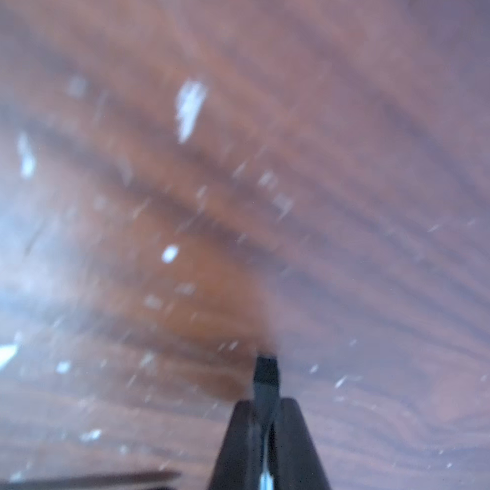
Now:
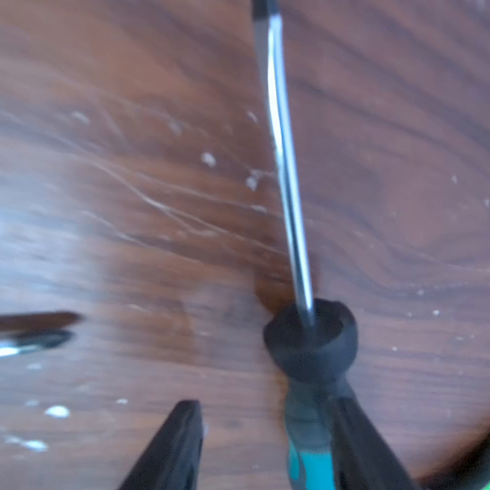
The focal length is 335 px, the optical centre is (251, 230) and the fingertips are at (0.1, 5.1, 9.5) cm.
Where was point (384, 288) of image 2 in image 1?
[415, 450]
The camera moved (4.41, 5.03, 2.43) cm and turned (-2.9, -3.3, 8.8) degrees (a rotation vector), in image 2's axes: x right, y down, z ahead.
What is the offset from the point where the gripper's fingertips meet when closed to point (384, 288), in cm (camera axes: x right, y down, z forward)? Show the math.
Same point in image 1: (415, 450)
Lens distortion: small, but non-square pixels can throw off triangulation
Depth: about 12.2 cm
Right of the camera = (x - centre x) * depth / focal length = (384 - 251) * 12.2 / 335 = 4.8 cm
Down from the camera = (y - centre y) * depth / focal length = (288 - 230) * 12.2 / 335 = 2.1 cm
From the fingertips = (right, down, depth) - fingertips = (4.8, 2.1, 12.2) - (0.1, 5.1, 9.5) = (4.7, -3.0, 2.7) cm
Between the fingers? no
